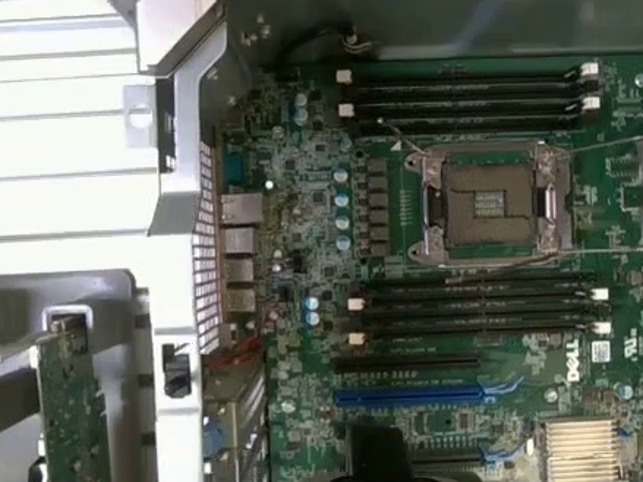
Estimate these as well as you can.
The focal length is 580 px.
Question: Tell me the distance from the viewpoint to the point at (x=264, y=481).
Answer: 34.4 centimeters.

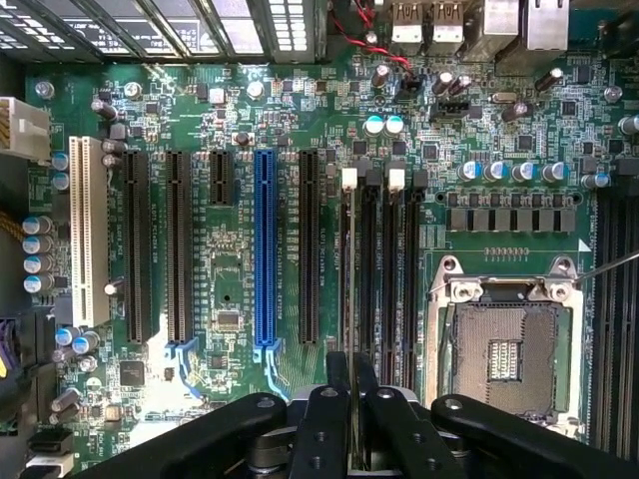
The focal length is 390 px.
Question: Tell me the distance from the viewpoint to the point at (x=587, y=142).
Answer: 18.7 centimeters.

